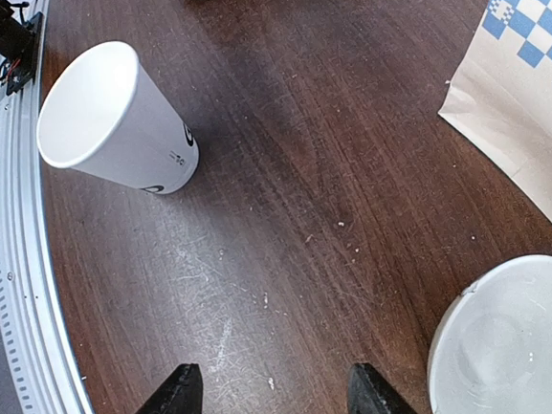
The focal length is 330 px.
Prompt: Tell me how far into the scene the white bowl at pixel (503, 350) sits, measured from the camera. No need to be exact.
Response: Approx. 17 cm.

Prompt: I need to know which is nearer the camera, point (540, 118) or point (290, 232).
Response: Point (540, 118).

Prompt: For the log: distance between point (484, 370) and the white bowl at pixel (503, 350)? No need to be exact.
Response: Approx. 2 cm.

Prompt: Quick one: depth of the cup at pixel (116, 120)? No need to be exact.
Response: Approx. 15 cm.

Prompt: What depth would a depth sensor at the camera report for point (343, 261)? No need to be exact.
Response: Approx. 22 cm.

